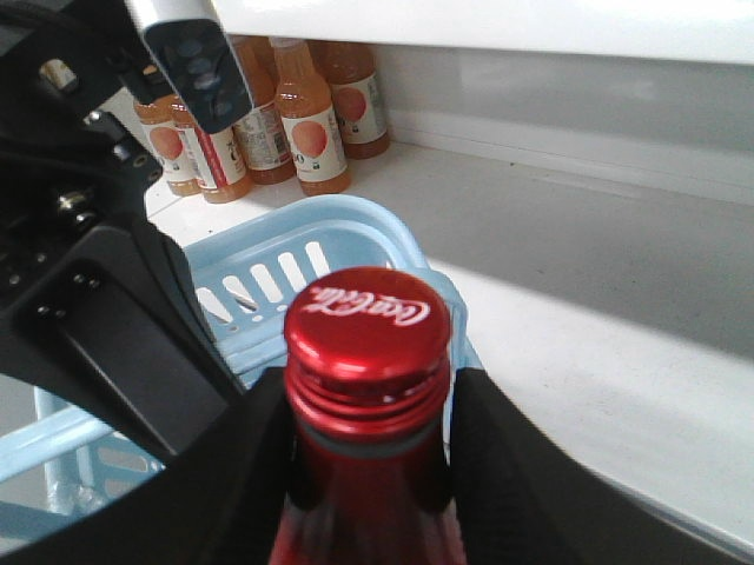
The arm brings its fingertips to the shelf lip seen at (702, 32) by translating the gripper 0.102 metres right, 0.075 metres up and 0.095 metres forward.
